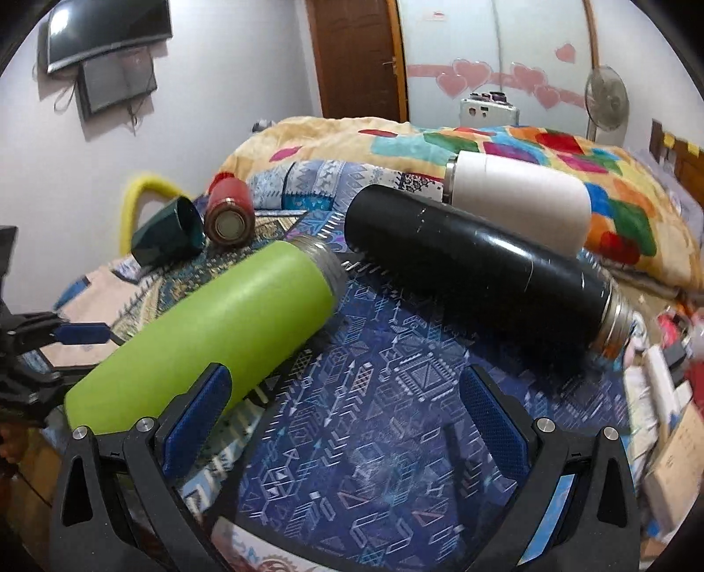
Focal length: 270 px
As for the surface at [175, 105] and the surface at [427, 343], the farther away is the surface at [175, 105].
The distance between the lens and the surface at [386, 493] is 10 cm.
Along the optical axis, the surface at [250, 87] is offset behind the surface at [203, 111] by 29 cm.
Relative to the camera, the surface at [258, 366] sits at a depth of 13 cm.
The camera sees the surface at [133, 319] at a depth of 21 cm.
